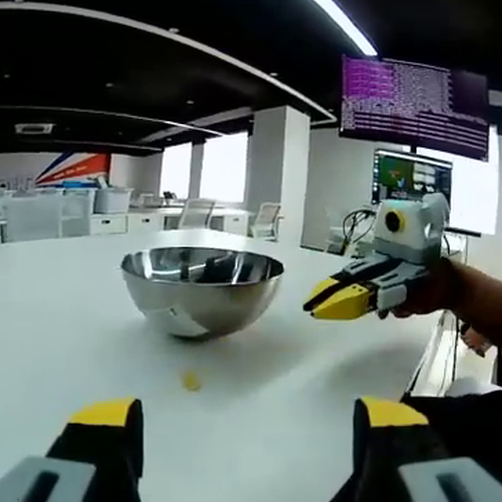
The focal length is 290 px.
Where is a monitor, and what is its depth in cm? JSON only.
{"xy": [400, 102], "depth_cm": 86.0}
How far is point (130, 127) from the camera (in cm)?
539.2
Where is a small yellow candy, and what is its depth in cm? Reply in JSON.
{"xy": [189, 381], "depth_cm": 25.3}
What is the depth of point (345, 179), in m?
4.78
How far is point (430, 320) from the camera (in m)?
0.43
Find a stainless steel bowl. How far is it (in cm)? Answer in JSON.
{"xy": [199, 293], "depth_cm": 26.2}
